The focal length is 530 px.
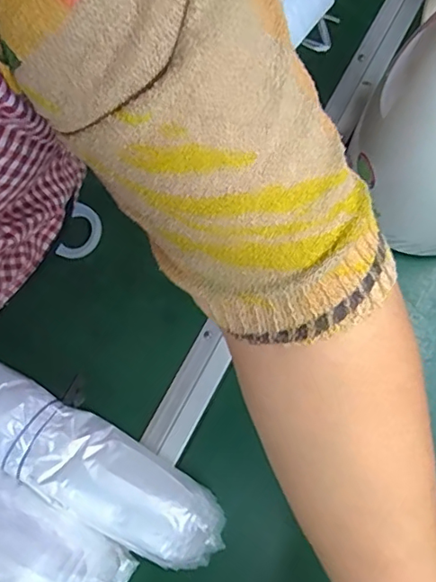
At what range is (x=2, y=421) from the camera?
18.65 inches

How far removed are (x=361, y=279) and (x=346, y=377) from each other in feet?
0.146

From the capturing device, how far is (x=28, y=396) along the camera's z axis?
0.486 m

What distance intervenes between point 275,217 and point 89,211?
1.264ft

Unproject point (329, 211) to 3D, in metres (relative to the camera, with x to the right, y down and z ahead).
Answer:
(0.047, -0.034, 0.222)

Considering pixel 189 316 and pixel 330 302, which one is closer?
pixel 330 302

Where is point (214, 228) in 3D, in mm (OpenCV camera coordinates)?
(-1, -26, 217)

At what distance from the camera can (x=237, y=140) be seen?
0.653ft

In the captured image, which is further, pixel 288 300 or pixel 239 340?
pixel 239 340

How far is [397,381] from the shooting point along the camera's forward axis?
244 mm

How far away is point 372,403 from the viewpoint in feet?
0.788

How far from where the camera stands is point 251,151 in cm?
20.2

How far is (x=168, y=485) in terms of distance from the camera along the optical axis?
17.64 inches

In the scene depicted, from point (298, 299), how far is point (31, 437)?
0.332 m

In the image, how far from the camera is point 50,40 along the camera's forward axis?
0.171 m

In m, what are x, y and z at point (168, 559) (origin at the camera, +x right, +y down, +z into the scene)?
(-0.039, 0.212, 0.432)

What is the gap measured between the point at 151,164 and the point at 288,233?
0.062m

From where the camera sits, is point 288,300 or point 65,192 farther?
point 65,192

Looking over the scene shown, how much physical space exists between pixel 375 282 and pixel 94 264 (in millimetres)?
379

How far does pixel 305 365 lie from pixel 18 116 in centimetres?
17.4

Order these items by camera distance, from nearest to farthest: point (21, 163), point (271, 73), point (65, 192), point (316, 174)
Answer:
1. point (271, 73)
2. point (316, 174)
3. point (21, 163)
4. point (65, 192)

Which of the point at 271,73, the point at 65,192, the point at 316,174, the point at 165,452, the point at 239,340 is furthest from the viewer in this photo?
the point at 165,452

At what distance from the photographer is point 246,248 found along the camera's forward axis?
222 millimetres
